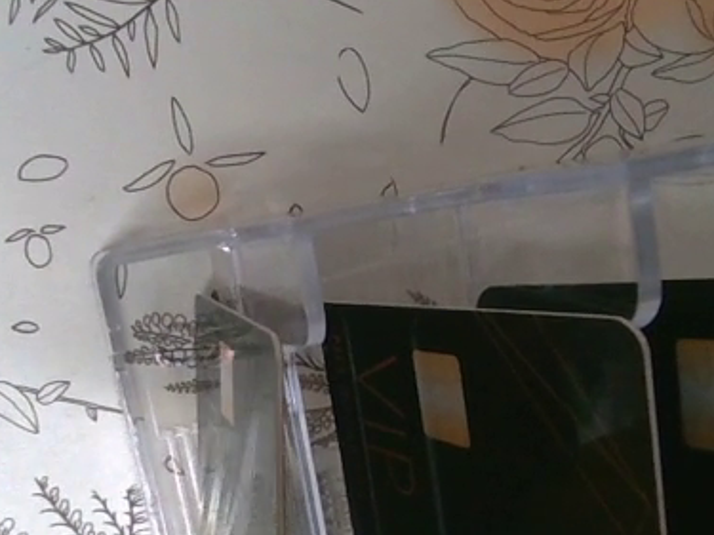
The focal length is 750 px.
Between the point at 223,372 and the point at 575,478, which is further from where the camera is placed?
the point at 223,372

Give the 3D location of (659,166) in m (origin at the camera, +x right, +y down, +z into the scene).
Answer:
(0.054, -0.018, 0.144)

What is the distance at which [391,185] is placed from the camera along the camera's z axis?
13.5 cm

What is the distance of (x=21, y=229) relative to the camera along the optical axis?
122 millimetres

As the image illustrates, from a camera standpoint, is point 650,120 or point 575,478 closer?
point 575,478

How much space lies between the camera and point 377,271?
13.3cm

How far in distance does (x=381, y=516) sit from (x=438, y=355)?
32 mm

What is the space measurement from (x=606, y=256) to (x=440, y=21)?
0.05 metres

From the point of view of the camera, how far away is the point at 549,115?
0.14 metres

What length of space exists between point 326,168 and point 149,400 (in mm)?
51

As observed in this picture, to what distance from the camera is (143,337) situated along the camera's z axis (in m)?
0.13

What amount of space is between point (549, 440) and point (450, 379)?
0.01 metres

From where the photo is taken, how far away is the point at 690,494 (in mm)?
74

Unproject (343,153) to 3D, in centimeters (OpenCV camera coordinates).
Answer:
(-0.3, -2.0, 13.2)

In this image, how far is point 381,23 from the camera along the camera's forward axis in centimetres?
13.2

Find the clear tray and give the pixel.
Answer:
[446,225]

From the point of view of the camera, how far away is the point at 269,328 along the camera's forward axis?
0.13 meters
